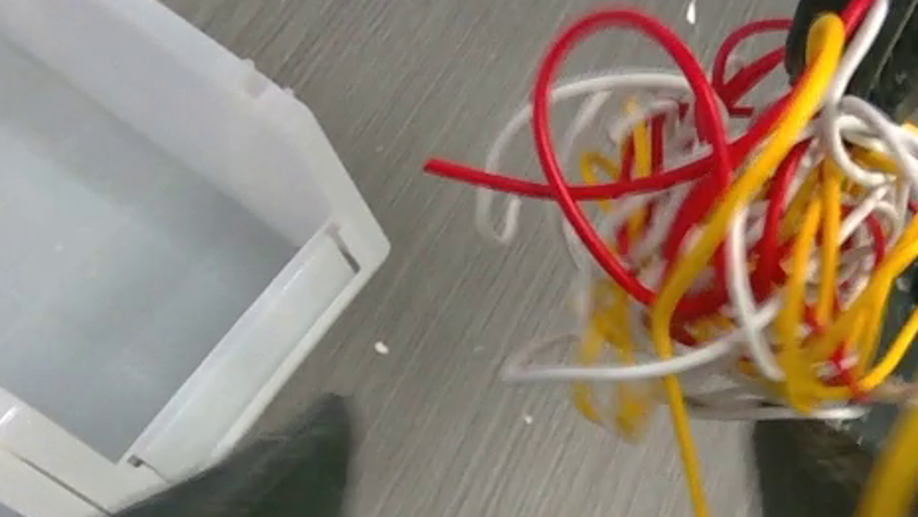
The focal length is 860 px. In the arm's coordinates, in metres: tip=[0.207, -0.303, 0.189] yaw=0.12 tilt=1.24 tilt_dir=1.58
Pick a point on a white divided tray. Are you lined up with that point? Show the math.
White divided tray: at (66, 239)
Where the gripper would land if it went straight down: (561, 417)
Offset right in the image ≈ -0.124 m
Offset up in the image ≈ 0.088 m
Image right, in the arm's axes = (cos(yaw), sin(yaw)) = (cos(0.12), sin(0.12)) = (0.993, 0.120)
Image up, in the arm's axes = (-sin(yaw), cos(yaw)) = (-0.120, 0.993)
Move = offset right * image right + offset up * image up = -0.124 * (0.993, 0.120) + 0.088 * (-0.120, 0.993) = (-0.134, 0.073) m
Goal = tip + move = (0.207, -0.303) + (-0.134, 0.073) = (0.073, -0.230) m
Distance to move = sqrt((-0.134)^2 + 0.073^2) = 0.153 m
Lined up (within 0.02 m)? 0.153 >= 0.02, so no
